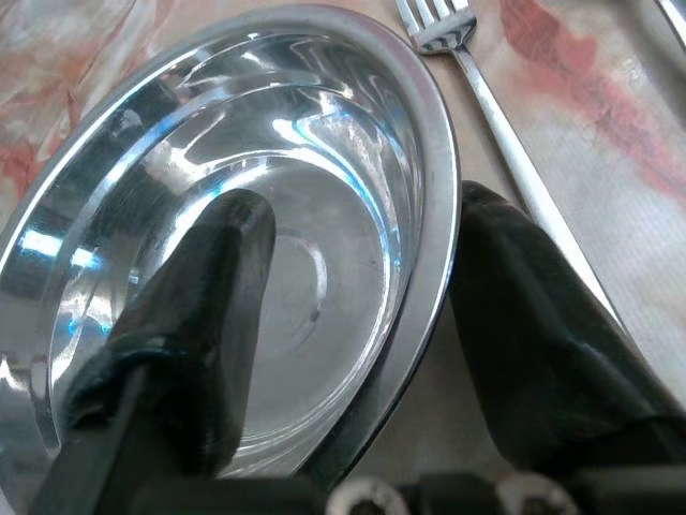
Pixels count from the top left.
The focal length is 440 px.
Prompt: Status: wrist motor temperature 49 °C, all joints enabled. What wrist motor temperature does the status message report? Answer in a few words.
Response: 49 °C

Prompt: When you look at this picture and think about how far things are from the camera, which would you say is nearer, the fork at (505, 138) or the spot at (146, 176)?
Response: the fork at (505, 138)

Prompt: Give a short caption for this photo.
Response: Gripper reaching for tableware

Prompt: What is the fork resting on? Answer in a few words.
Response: A pale covering with reddish patches

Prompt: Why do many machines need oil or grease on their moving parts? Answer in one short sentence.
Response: It reduces friction and wear between the parts.

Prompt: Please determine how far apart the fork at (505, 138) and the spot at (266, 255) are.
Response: roughly 6.9 centimeters

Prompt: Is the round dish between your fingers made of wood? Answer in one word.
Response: Metal

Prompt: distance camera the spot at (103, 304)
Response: roughly 15.4 centimeters

